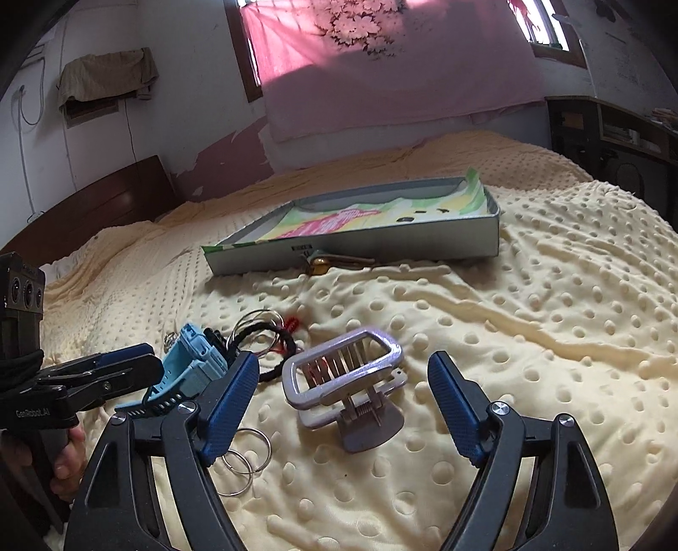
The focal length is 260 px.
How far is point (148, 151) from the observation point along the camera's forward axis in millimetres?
1260

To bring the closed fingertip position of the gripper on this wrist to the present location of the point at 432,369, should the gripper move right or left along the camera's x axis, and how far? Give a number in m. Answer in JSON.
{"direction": "right", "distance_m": 0.036}

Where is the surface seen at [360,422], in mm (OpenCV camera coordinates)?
(10, 66, 113)

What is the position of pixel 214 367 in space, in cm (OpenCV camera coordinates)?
(-8.5, 5.5, 15.5)

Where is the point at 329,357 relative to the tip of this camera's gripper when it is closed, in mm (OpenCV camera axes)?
(-7, 3, 9)

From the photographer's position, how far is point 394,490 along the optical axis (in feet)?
0.28

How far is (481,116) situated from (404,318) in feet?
3.77

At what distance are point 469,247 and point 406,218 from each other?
138 millimetres

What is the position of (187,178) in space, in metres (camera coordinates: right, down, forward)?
(-1.070, -0.752, 1.479)

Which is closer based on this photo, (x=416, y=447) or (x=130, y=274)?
(x=416, y=447)

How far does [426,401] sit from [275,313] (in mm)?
137

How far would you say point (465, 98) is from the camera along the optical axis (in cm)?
79.3

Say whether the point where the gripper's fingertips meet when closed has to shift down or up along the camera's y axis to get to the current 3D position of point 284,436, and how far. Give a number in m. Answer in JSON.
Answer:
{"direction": "down", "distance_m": 0.042}

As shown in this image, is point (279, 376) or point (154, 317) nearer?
point (279, 376)

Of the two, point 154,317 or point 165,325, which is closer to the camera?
point 165,325

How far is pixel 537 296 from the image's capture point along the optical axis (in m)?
0.15

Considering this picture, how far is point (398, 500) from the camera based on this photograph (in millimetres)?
80

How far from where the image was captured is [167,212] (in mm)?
1340

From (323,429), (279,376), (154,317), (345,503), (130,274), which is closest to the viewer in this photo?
(345,503)

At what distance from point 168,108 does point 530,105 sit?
2084 millimetres

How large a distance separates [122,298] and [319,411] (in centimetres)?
44.3

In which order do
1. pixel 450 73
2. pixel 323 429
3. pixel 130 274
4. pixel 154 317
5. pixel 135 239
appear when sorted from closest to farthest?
pixel 323 429, pixel 154 317, pixel 130 274, pixel 450 73, pixel 135 239

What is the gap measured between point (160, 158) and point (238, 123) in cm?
79.7

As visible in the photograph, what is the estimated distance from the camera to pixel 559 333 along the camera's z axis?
0.12 m

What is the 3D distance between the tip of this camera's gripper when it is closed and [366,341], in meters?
0.03

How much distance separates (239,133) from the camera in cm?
121.0

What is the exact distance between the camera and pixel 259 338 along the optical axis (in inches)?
7.47
